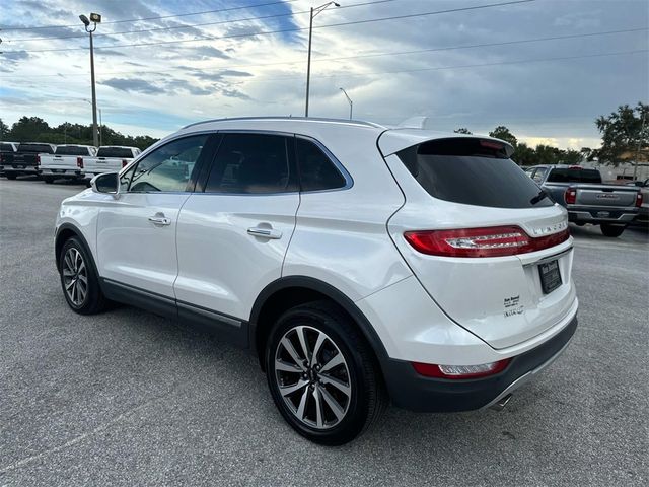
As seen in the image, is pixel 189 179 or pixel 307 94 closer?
pixel 189 179

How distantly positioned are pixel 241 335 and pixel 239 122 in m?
1.48

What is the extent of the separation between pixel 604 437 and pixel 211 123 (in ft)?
11.0

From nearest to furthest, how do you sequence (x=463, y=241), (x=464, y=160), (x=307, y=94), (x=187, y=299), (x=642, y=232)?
(x=463, y=241)
(x=464, y=160)
(x=187, y=299)
(x=642, y=232)
(x=307, y=94)

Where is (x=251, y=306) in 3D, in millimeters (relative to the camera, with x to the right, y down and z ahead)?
(-449, 393, 2891)

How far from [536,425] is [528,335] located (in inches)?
35.9

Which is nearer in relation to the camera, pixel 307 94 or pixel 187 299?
pixel 187 299

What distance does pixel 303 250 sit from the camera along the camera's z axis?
2574mm

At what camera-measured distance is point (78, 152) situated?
23.5 m

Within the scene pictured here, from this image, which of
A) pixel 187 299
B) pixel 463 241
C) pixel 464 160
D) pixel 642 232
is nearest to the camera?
pixel 463 241

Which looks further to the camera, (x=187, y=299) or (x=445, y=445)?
(x=187, y=299)

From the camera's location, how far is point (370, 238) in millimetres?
2334

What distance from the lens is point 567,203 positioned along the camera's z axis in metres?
11.1

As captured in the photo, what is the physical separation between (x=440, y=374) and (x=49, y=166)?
2388cm

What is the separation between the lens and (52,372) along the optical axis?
338cm

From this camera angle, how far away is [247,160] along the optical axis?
312cm

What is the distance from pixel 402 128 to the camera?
2.73 metres

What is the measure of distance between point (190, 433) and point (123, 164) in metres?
19.5

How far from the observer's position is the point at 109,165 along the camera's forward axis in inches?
813

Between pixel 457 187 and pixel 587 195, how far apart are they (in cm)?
1011

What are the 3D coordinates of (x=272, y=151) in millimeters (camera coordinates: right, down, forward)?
(-335, -589, 2994)

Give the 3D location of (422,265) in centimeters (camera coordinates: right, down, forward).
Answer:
(45, 10, 217)

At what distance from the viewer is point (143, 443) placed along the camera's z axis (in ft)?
8.54
